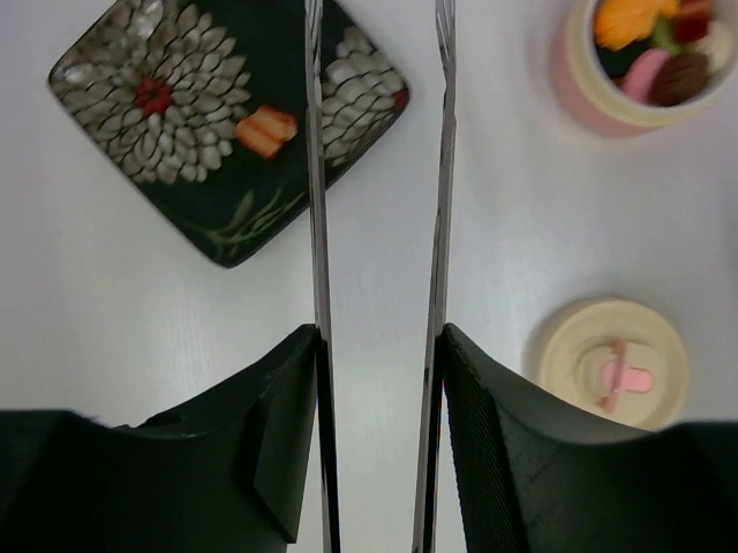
Operator: How far forward is the dark floral plate at (186, 89), measured from the fingertips along where the gripper points?
(A) 0.236 m (B) 0.031 m (C) 0.061 m (D) 0.120 m
Robot: A
Operator: Is the dark floral plate at (186, 89) to the gripper's left or to its right?
(A) right (B) left
Robot: B
